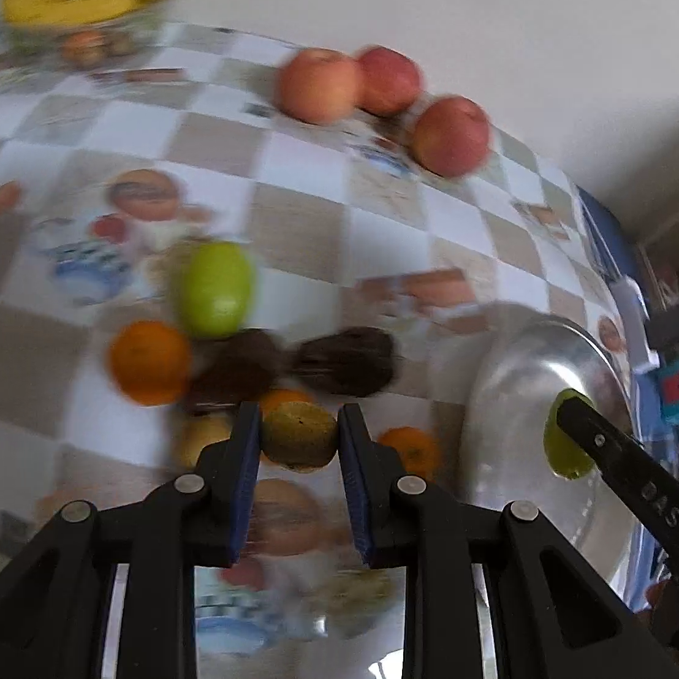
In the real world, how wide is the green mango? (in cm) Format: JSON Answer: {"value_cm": 3.8}
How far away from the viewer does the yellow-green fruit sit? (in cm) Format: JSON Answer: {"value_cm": 10.9}
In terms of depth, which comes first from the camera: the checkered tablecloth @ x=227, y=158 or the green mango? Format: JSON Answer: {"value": "green mango"}
